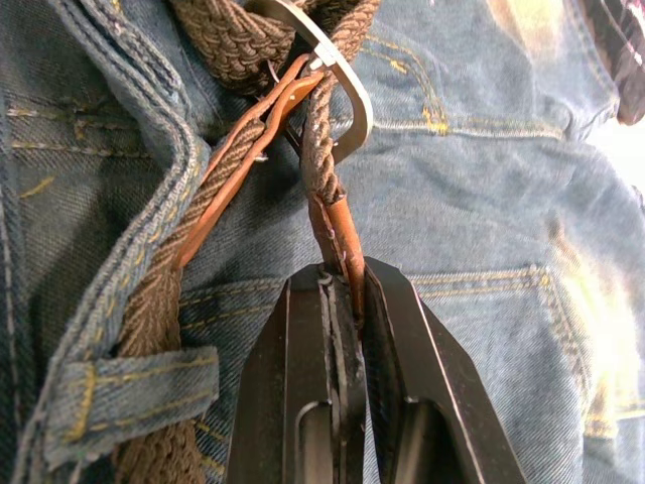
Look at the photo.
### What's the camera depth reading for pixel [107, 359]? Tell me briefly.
About 0.063 metres.

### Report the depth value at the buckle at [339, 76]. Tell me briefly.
I'd estimate 0.106 metres.

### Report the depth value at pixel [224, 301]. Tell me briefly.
I'd say 0.109 metres.

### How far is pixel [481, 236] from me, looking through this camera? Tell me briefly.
0.202 metres, roughly.

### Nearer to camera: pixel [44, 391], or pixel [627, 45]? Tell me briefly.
That would be pixel [44, 391].

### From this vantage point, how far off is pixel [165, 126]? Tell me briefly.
It's about 0.083 metres away.

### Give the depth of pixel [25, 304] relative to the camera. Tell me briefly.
That's 0.082 metres.

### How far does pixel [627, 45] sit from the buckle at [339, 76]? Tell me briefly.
About 0.423 metres apart.

